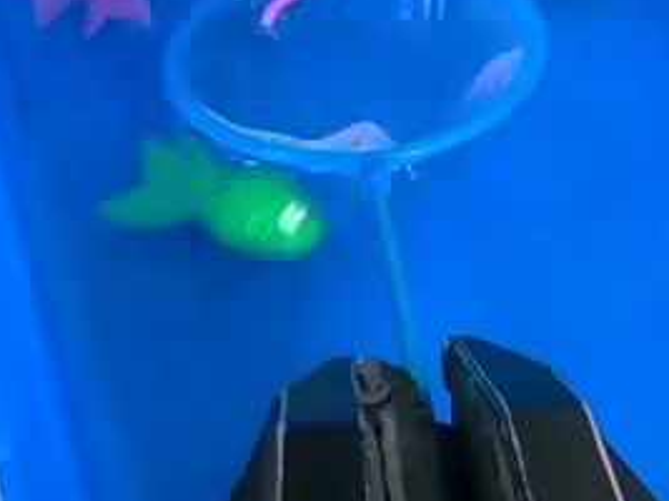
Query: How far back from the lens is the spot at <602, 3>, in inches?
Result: 9.5 in
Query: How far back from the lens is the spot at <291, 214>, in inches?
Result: 7.2 in
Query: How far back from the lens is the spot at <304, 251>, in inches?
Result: 7.3 in
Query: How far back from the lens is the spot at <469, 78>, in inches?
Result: 7.9 in
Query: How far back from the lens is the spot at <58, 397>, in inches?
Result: 5.2 in
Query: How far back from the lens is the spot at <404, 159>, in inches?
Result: 7.4 in
